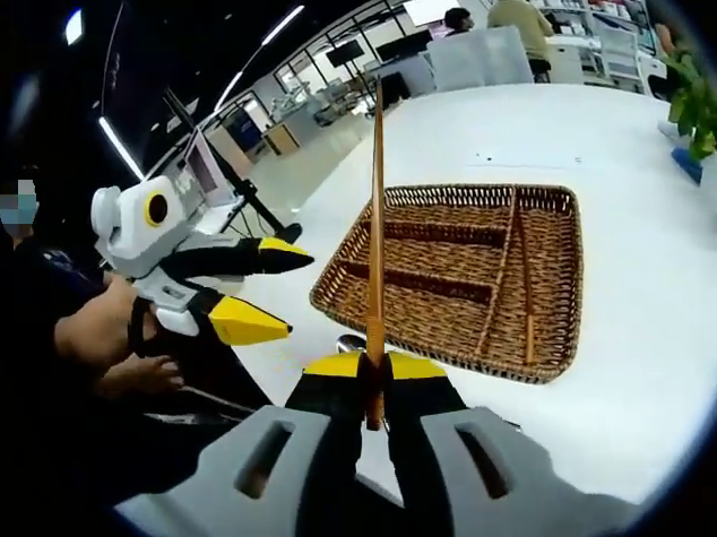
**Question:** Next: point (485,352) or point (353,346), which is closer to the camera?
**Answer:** Point (485,352) is closer.

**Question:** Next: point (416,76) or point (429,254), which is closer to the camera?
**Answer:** Point (429,254) is closer.

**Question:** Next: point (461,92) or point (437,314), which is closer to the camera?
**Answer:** Point (437,314) is closer.

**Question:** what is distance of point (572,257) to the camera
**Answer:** It's about 8.3 inches away.

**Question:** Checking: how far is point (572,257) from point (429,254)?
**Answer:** I'd say 8.4 inches.

